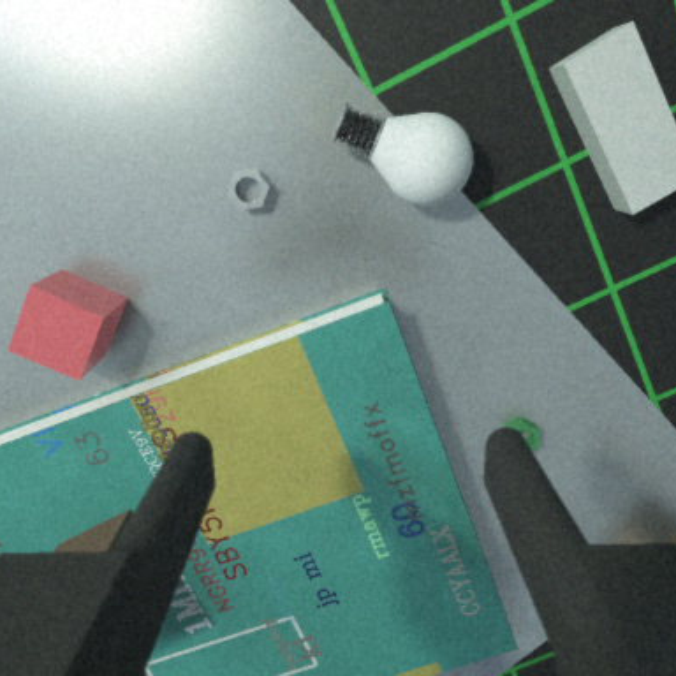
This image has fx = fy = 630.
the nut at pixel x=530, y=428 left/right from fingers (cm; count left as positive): -7.2
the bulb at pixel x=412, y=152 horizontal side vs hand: right
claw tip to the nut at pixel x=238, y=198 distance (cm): 11.0
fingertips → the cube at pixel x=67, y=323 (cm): 11.8
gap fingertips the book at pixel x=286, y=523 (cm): 10.5
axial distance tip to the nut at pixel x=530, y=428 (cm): 9.1
